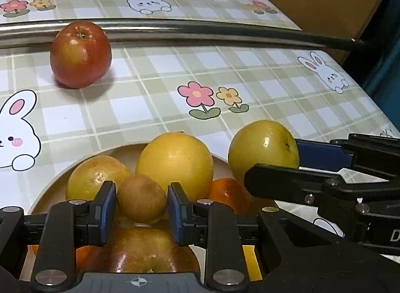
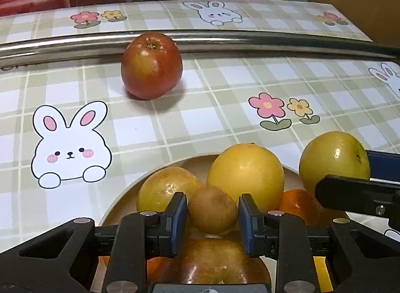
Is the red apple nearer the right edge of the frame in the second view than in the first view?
Yes.

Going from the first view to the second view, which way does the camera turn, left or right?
Left.

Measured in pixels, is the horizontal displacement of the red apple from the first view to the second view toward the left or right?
Right.

